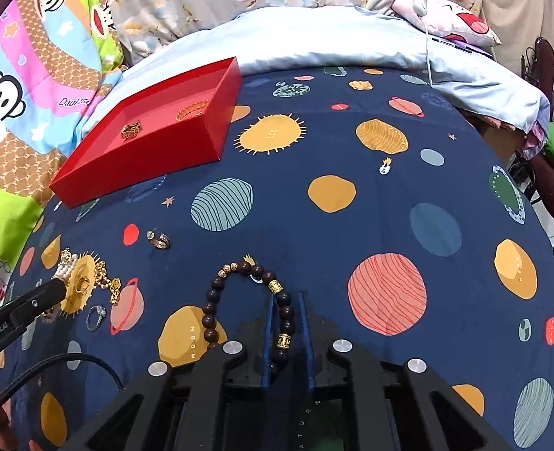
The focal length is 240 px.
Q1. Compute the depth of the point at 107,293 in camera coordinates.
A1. The depth is 15.4 cm.

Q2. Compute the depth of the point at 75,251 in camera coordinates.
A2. The depth is 19.3 cm.

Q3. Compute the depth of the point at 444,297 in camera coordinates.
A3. The depth is 11.1 cm.

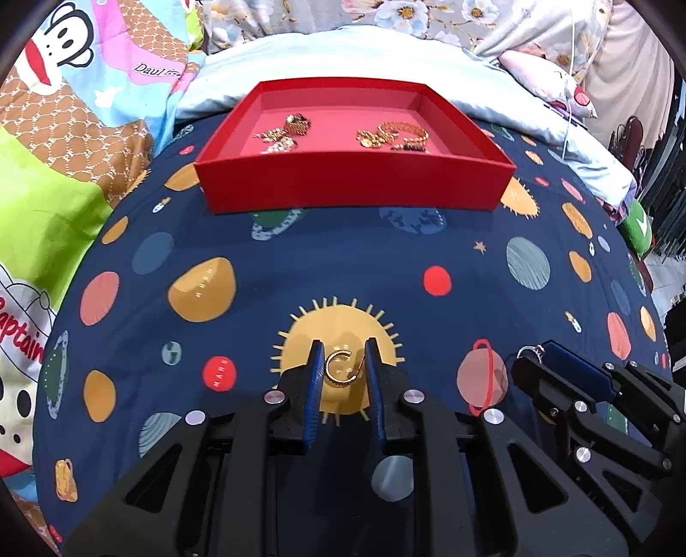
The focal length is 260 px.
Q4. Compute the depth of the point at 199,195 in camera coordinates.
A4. The depth is 20.5 cm.

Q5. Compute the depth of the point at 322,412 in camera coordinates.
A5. The depth is 11.7 cm.

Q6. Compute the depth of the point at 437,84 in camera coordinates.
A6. The depth is 35.8 cm.

